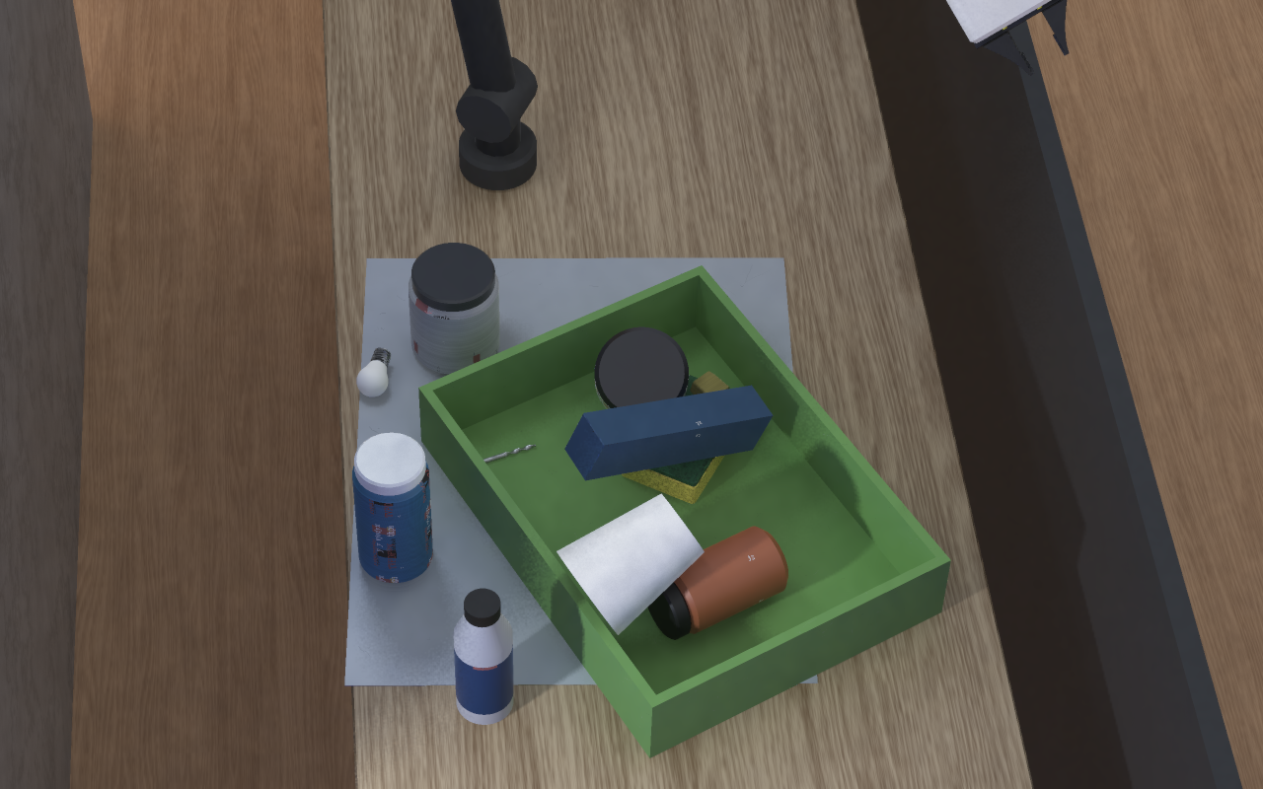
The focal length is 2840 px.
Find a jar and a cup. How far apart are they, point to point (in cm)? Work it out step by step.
Jar: pixel (393, 508), depth ≈ 240.2 cm
Cup: pixel (631, 560), depth ≈ 235.9 cm
Difference in the image plane ≈ 20.7 cm
Depth difference = 240.2 - 235.9 = 4.3 cm
Straight-line distance = √(difference in the image plane² + depth difference²) = √(20.7² + 4.3²) = 21.1 cm
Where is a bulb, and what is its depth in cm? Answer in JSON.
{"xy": [375, 374], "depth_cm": 260.9}
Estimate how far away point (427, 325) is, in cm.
259.9
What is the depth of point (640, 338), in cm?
254.9
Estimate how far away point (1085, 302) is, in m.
2.500
